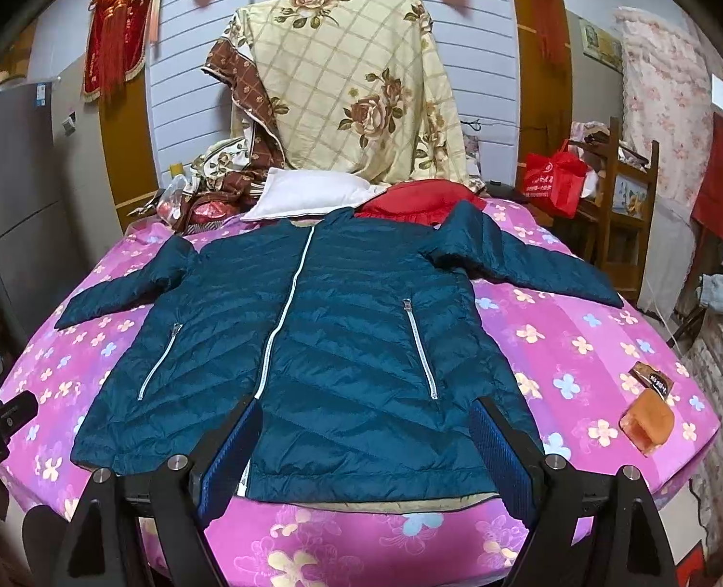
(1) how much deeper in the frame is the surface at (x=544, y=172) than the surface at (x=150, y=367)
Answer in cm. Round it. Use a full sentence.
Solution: The depth offset of the surface at (x=544, y=172) relative to the surface at (x=150, y=367) is 78 centimeters.
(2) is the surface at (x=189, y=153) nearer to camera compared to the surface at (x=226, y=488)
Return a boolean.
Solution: false
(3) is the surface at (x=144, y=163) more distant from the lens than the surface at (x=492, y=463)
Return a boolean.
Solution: true
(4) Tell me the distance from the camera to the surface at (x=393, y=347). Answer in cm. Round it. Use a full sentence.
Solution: The photo places the surface at (x=393, y=347) at a depth of 34 centimeters.
